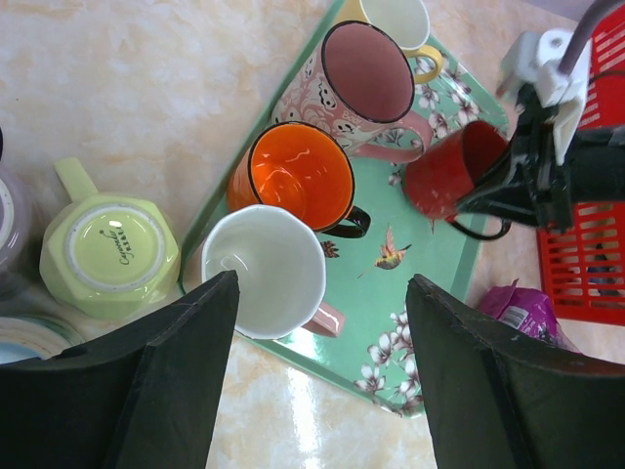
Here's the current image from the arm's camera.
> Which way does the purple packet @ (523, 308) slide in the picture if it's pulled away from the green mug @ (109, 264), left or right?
right
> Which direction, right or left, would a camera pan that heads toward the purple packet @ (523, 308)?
right
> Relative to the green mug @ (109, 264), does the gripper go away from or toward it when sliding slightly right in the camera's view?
away from
